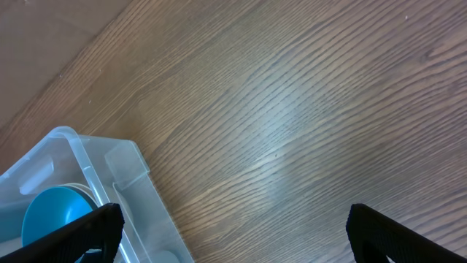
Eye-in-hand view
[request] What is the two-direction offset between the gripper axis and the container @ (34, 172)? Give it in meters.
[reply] left by 0.312 metres, down by 0.143 metres
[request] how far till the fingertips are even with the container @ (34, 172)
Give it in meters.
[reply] 0.234 metres
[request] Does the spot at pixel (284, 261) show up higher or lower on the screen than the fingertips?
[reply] lower
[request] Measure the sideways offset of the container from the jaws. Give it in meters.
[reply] left by 0.312 metres
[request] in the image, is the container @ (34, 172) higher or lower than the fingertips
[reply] higher
